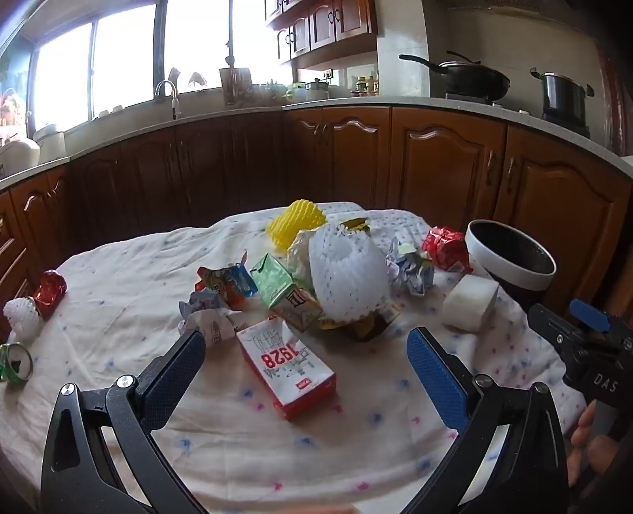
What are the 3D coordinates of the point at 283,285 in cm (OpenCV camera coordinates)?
(-1.8, 2.2, 21.2)

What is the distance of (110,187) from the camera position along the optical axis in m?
1.073

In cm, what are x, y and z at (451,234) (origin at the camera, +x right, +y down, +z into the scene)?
(20.4, -3.5, 29.5)

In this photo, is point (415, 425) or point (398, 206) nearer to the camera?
point (415, 425)

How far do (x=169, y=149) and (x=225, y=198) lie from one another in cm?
50.8

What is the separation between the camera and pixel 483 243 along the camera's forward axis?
41.3cm

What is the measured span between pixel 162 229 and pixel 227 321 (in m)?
1.452

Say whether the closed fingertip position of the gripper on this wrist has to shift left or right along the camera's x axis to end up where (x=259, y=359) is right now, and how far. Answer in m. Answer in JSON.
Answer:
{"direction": "left", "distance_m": 0.036}

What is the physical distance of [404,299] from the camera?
27.5cm

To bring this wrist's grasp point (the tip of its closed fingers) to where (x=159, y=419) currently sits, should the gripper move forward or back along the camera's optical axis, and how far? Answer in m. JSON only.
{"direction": "back", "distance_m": 0.071}

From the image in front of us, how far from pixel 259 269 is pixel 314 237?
80mm

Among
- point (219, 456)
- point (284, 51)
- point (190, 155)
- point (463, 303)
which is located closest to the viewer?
point (219, 456)

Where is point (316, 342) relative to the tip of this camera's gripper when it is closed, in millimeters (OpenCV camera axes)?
(12, 47, 100)

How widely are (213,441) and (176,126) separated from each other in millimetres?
1535

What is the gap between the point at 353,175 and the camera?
110.2cm

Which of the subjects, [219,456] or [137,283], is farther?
[137,283]

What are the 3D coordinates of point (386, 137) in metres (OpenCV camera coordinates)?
(0.329, -0.489, 0.853)

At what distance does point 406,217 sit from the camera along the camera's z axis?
0.467m

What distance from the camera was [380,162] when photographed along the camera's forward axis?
93.3 cm

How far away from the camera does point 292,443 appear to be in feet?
0.470

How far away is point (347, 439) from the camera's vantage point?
5.66 inches

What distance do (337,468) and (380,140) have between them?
3.393 ft

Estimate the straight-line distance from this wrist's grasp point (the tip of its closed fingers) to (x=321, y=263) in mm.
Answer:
73

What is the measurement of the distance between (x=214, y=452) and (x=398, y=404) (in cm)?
15.1

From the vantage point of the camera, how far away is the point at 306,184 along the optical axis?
149.6 cm

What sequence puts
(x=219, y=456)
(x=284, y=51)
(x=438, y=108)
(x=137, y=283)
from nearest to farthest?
(x=219, y=456) < (x=137, y=283) < (x=438, y=108) < (x=284, y=51)

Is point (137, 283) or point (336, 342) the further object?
point (137, 283)
